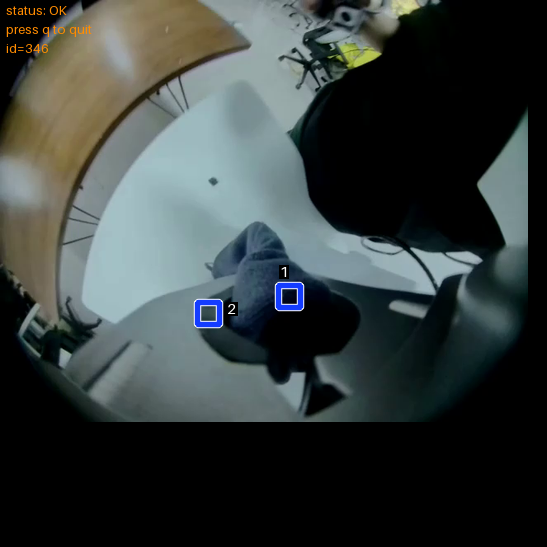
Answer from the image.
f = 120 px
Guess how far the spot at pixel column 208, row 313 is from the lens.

Roughly 2.3 inches.

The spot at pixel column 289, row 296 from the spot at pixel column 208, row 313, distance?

Roughly 1.9 inches.

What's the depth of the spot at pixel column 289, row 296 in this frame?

Roughly 2.3 inches.

